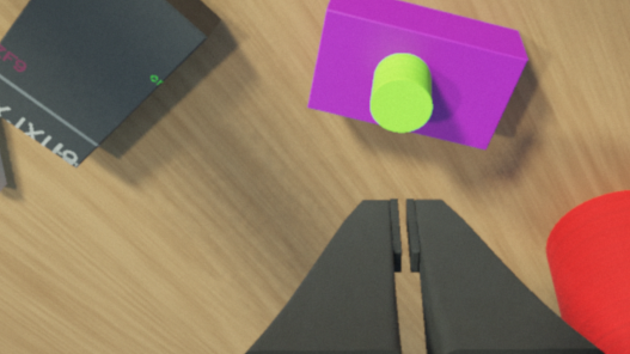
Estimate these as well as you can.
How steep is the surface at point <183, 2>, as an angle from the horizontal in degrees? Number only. 90
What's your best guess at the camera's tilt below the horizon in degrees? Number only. 49
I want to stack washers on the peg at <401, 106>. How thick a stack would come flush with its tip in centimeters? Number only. 1.9
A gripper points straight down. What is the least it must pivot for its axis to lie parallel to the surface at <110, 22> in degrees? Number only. 90
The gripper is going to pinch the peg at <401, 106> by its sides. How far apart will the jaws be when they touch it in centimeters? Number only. 2.1
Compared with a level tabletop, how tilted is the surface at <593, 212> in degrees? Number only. 90
